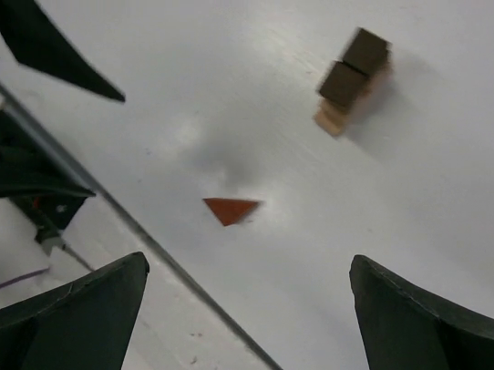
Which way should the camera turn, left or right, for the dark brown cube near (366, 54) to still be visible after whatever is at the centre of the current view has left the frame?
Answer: right
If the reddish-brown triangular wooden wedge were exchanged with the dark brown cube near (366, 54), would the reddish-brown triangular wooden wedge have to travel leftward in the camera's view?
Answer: no
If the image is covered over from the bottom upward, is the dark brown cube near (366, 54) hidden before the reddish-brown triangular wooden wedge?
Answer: no
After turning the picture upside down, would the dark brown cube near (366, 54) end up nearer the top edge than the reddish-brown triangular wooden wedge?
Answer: no
